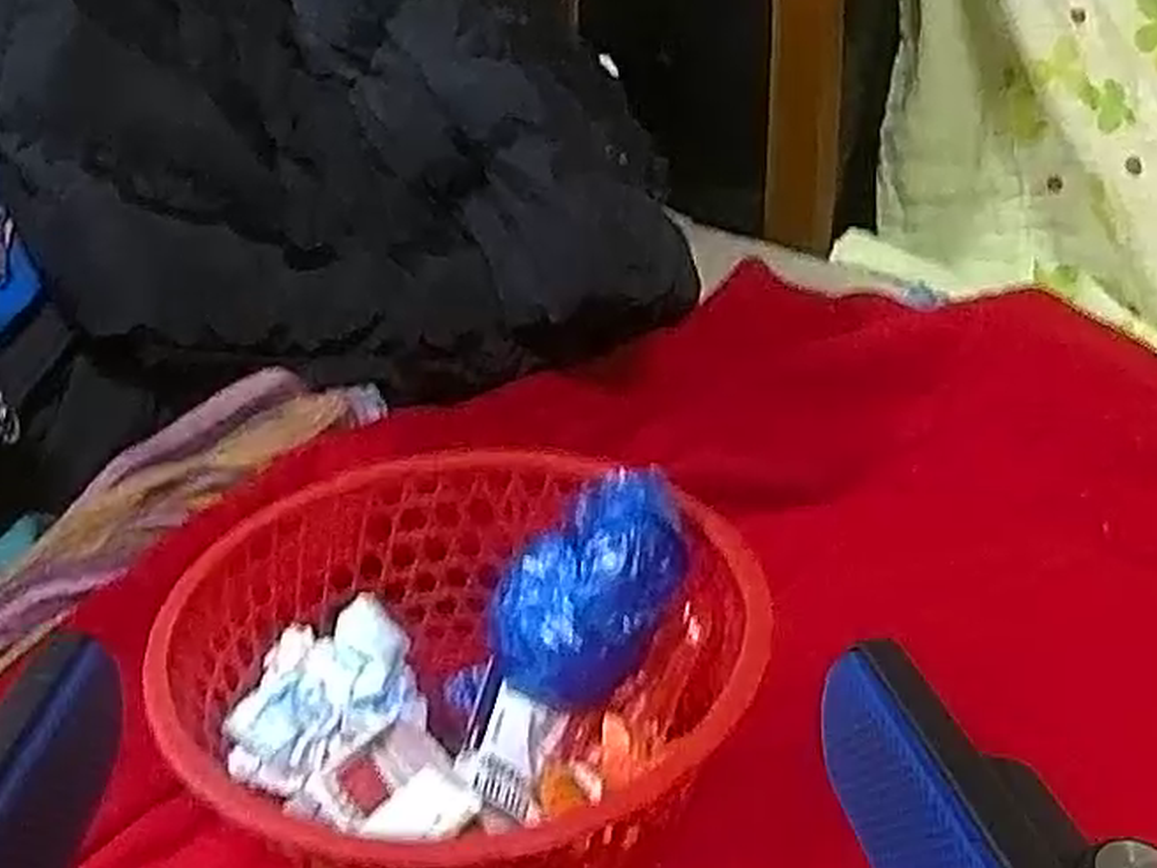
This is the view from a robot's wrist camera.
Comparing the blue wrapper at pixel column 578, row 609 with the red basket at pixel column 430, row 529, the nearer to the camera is the blue wrapper.
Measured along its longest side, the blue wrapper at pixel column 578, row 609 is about 10.5 cm.
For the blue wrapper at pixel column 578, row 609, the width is 6.2 cm.
